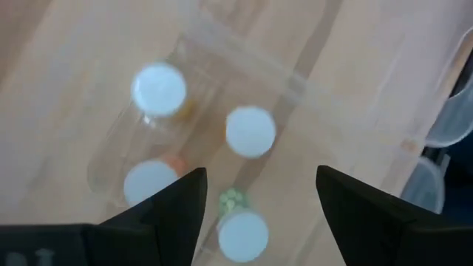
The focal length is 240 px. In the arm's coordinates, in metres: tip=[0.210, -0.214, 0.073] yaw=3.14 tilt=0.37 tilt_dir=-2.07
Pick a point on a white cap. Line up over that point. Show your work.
White cap: pixel (250, 133)
Going straight down, the gripper lands at: (233, 157)
Error right in the image ≈ -0.001 m
Error up in the image ≈ 0.019 m
Image right, in the arm's axes = (cos(yaw), sin(yaw)) = (cos(3.14), sin(3.14)) = (-1.000, 0.002)
Image up, in the arm's axes = (-sin(yaw), cos(yaw)) = (-0.002, -1.000)
Move = error right * image right + error up * image up = -0.001 * (-1.000, 0.002) + 0.019 * (-0.002, -1.000) = (0.001, -0.019) m
Target = tip + move = (0.210, -0.214) + (0.001, -0.019) = (0.211, -0.233) m
Length of the move = sqrt(0.001^2 + (-0.019)^2) = 0.019 m
Lined up to begin with (within 0.02 m)? 0.019 < 0.02, so yes
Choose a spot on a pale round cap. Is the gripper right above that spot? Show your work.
Pale round cap: pixel (151, 176)
Going straight down, the gripper lands at: (233, 157)
Error right in the image ≈ -0.051 m
Error up in the image ≈ -0.001 m
Image right, in the arm's axes = (cos(yaw), sin(yaw)) = (cos(3.14), sin(3.14)) = (-1.000, 0.002)
Image up, in the arm's axes = (-sin(yaw), cos(yaw)) = (-0.002, -1.000)
Move = error right * image right + error up * image up = -0.051 * (-1.000, 0.002) + (-0.001) * (-0.002, -1.000) = (0.051, 0.001) m
Target = tip + move = (0.210, -0.214) + (0.051, 0.001) = (0.261, -0.213) m
Length of the move = sqrt(0.051^2 + 0.001^2) = 0.051 m
Lined up (within 0.02 m)? 0.051 >= 0.02, so no
